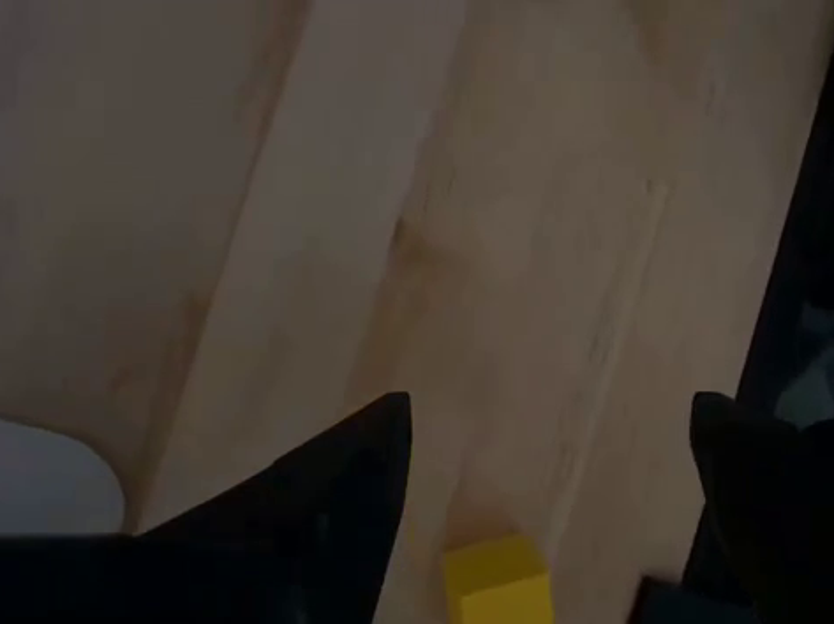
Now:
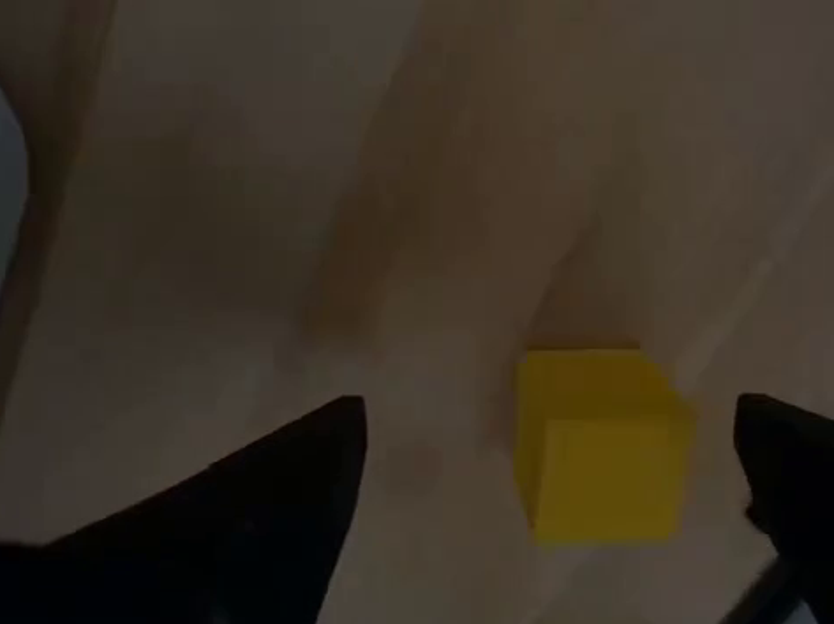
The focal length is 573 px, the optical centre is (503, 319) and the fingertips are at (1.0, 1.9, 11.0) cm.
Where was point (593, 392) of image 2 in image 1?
[487, 571]
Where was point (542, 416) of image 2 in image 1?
[457, 595]
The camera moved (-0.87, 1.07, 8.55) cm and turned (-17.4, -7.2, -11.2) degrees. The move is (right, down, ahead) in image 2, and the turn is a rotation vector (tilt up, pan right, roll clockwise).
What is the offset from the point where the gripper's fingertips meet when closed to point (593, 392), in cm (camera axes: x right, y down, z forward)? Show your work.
Same point in image 1: (487, 571)
Lens distortion: small
Without the rotation = (487, 571) rotated by (17.4, 7.2, 11.2) degrees = (529, 383)
Parallax in x = 529 - 593 = -64 px
Pixels from centre = 529 - 503 = 26 px
Depth = (focal length × move right - pixels from centre × move ahead) / parallax = (573 × (-0.87) - 26 × 8.55) / (-64) = (-498.51 - 222.3) / (-64) = -720.81 / (-64) = 11.3 cm
Right of the camera = (x - centre x) × depth / focal length = (593 - 503) × 11.3 / 573 = 1.8 cm
Down from the camera = (y - centre y) × depth / focal length = (392 - 319) × 11.3 / 573 = 1.4 cm
From the fingertips = (right, down, depth) - fingertips = (1.8, 1.4, 11.3) - (1.0, 1.9, 11.0) = (0.8, -0.5, 0.3) cm
Is that point where the fingertips would close? yes
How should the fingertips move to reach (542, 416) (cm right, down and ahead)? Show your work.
Same point in image 1: (457, 595)
Lens distortion: small
Without the rotation = (457, 595) rotated by (17.4, 7.2, 11.2) degrees = (498, 397)
Parallax in x = 498 - 542 = -44 px
Pixels from centre = 498 - 503 = -5 px
Depth = (focal length × move right - pixels from centre × move ahead) / parallax = (573 × (-0.87) - (-5) × 8.55) / (-44) = (-498.51 - (-42.75)) / (-44) = -455.76 / (-44) = 10.4 cm
Right of the camera = (x - centre x) × depth / focal length = (542 - 503) × 10.4 / 573 = 0.7 cm
Down from the camera = (y - centre y) × depth / focal length = (416 - 319) × 10.4 / 573 = 1.8 cm
From the fingertips = (right, down, depth) - fingertips = (0.7, 1.8, 10.4) - (1.0, 1.9, 11.0) = (-0.3, -0.1, -0.6) cm
Is that point where the fingertips would close? yes
